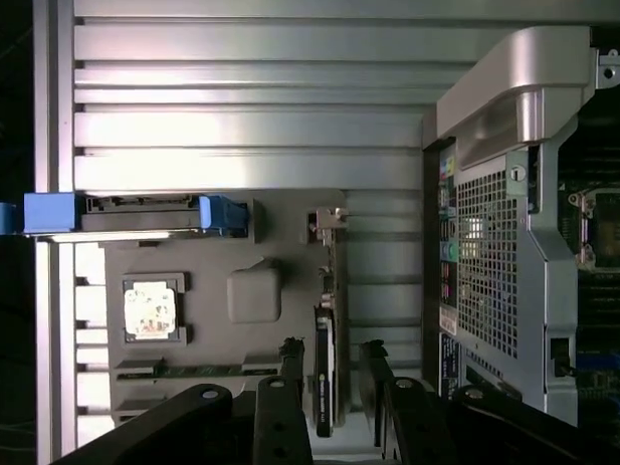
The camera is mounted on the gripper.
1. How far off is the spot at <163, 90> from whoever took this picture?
approximately 0.367 m
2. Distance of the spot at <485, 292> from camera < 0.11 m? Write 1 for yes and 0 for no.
0
